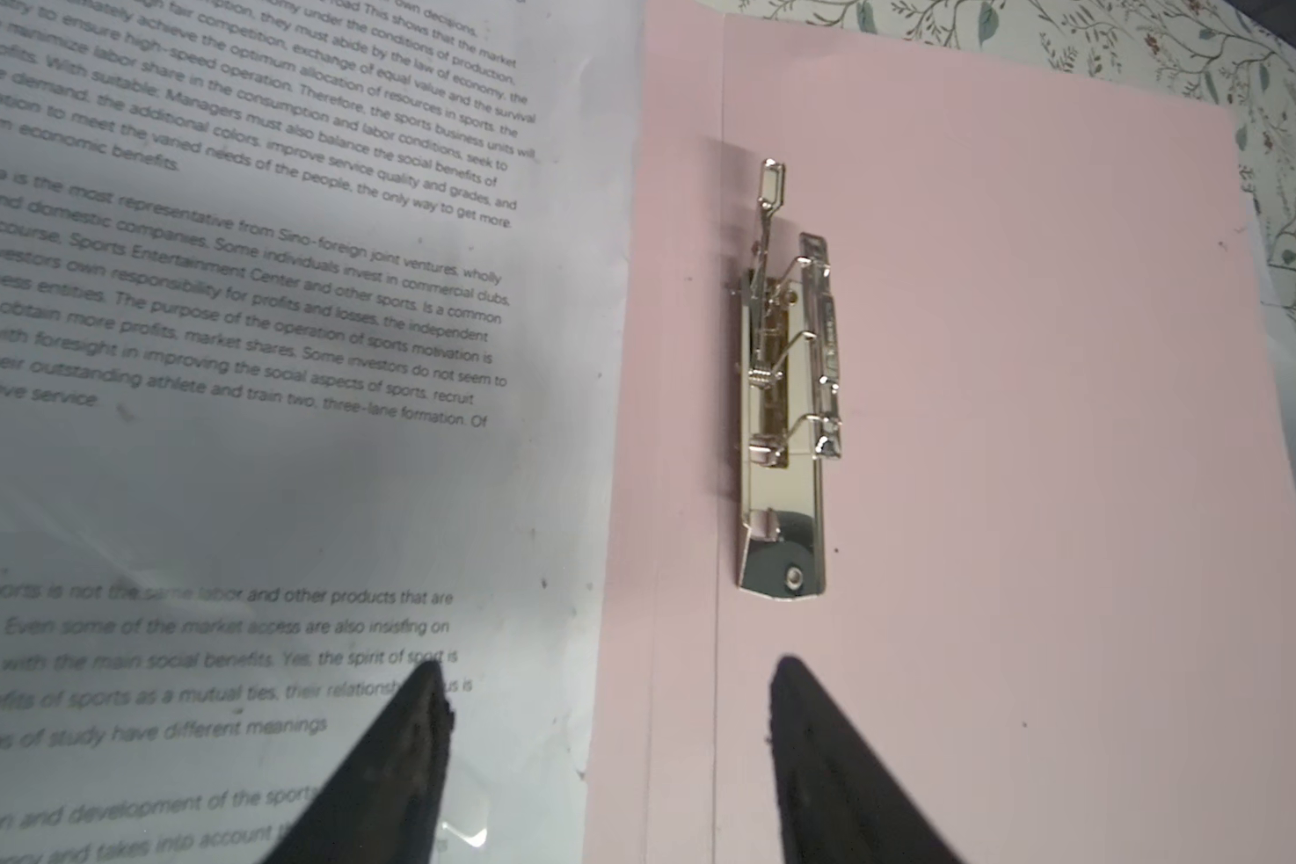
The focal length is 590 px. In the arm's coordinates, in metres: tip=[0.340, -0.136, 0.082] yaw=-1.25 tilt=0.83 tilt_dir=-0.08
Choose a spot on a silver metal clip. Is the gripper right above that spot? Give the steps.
Silver metal clip: at (790, 345)
Going straight down, the gripper lands at: (499, 635)
Offset right in the image ≈ 0.087 m
Offset up in the image ≈ 0.078 m
Image right, in the arm's axes = (cos(yaw), sin(yaw)) = (cos(-1.25), sin(-1.25)) = (0.315, -0.949)
Image up, in the arm's axes = (-sin(yaw), cos(yaw)) = (0.949, 0.315)
Move = offset right × image right + offset up × image up = 0.087 × (0.315, -0.949) + 0.078 × (0.949, 0.315) = (0.101, -0.058) m
Goal = tip + move = (0.340, -0.136) + (0.101, -0.058) = (0.441, -0.194) m
Distance to move = √(0.101² + (-0.058)²) = 0.116 m
Lined up (within 0.02 m)? 0.116 ≥ 0.02, so no
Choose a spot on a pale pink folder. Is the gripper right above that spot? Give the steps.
Pale pink folder: at (1059, 638)
Going straight down, the gripper lands at: (499, 635)
Offset right in the image ≈ 0.213 m
Offset up in the image ≈ -0.013 m
Image right, in the arm's axes = (cos(yaw), sin(yaw)) = (cos(-1.25), sin(-1.25)) = (0.315, -0.949)
Image up, in the arm's axes = (-sin(yaw), cos(yaw)) = (0.949, 0.315)
Move = offset right × image right + offset up × image up = 0.213 × (0.315, -0.949) + (-0.013) × (0.949, 0.315) = (0.055, -0.206) m
Goal = tip + move = (0.340, -0.136) + (0.055, -0.206) = (0.395, -0.342) m
Distance to move = √(0.055² + (-0.206)²) = 0.213 m
Lined up (within 0.02 m)? 0.213 ≥ 0.02, so no
